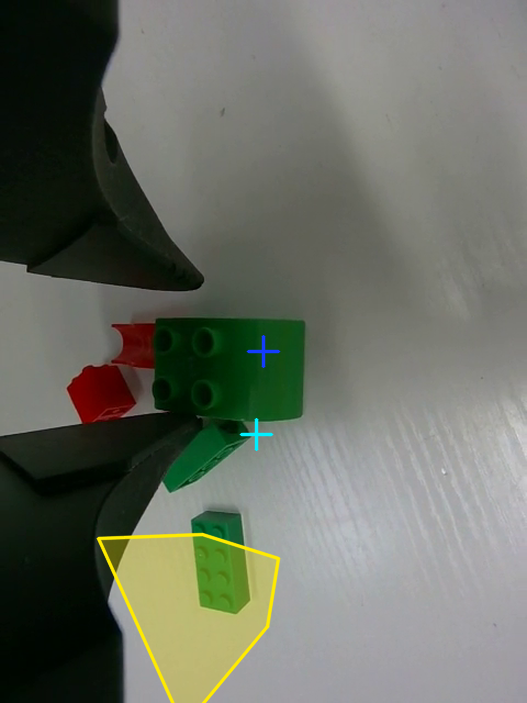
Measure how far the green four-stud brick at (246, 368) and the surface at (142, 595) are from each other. ~11.9cm
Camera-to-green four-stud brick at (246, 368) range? ~12.7cm
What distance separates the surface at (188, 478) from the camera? ~14.9cm
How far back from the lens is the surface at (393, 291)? ~12.5cm
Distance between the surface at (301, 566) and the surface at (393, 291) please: ~9.4cm
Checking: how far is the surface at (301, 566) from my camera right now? ~14.3cm
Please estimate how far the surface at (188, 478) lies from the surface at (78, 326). ~8.9cm
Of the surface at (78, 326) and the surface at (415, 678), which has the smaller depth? the surface at (415, 678)
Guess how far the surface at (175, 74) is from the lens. ~16.1cm
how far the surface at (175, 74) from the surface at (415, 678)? ~21.9cm
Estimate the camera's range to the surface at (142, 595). ~17.9cm
